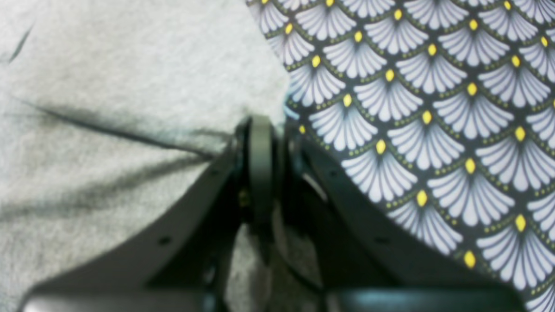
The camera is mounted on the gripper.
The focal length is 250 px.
Estimate the distance between the camera and point (420, 56).
A. 39.9 cm
B. 70.4 cm
C. 22.6 cm
D. 12.8 cm
D. 12.8 cm
Give me the depth of point (189, 58).
A. 45.8 cm
B. 13.1 cm
C. 85.4 cm
D. 24.5 cm
B. 13.1 cm
camera to point (536, 256) longer than camera to point (537, 49)?
A. No
B. Yes
A. No
